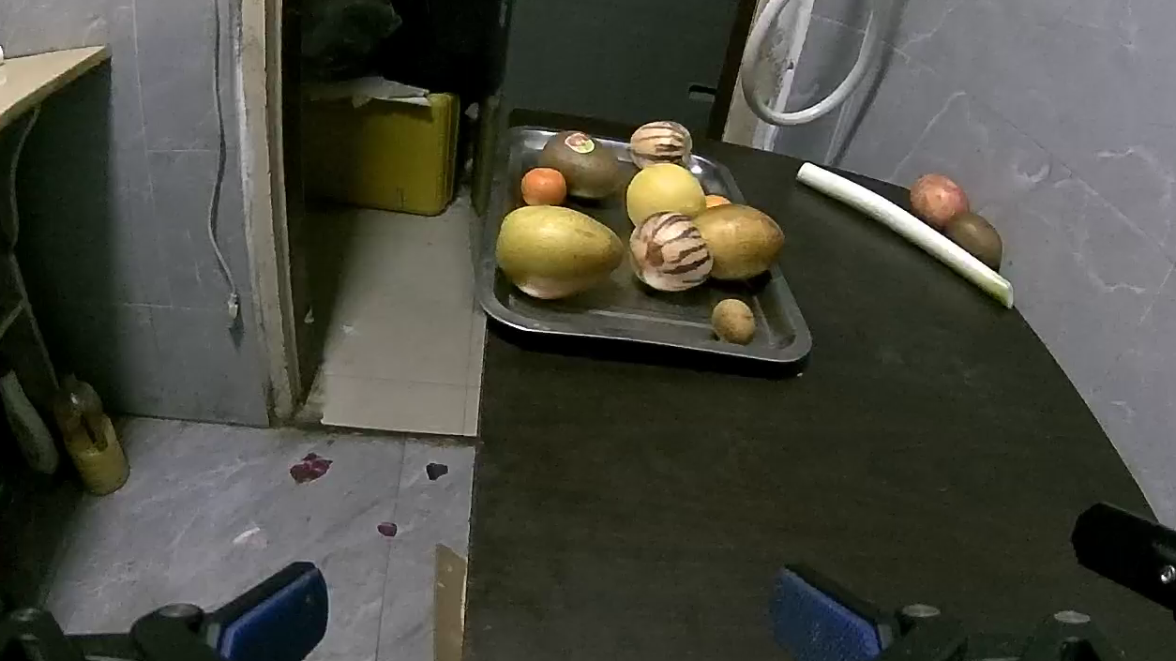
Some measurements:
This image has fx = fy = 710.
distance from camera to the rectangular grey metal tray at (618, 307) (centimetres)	44.4
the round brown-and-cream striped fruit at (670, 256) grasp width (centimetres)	4.9
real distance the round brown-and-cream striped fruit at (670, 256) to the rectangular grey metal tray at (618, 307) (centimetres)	4.7
